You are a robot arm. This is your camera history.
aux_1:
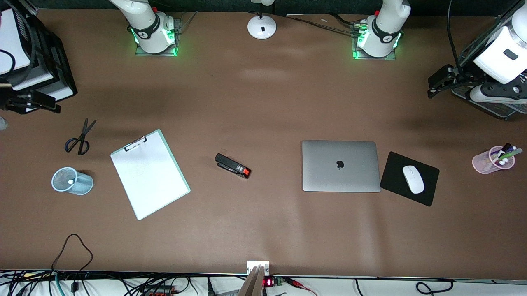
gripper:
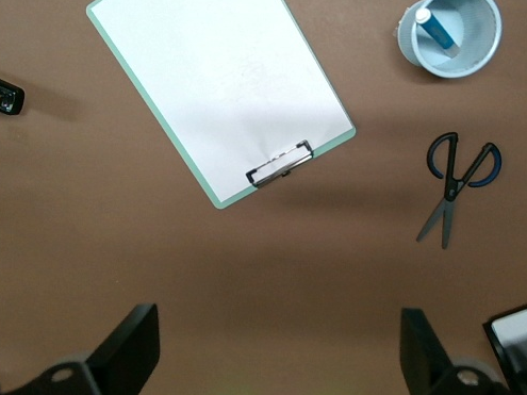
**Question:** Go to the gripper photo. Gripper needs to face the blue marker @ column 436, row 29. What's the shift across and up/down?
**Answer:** I'd say 147 millimeters right and 174 millimeters up.

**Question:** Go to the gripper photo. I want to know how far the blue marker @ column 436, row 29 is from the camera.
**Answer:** Approximately 436 millimeters.

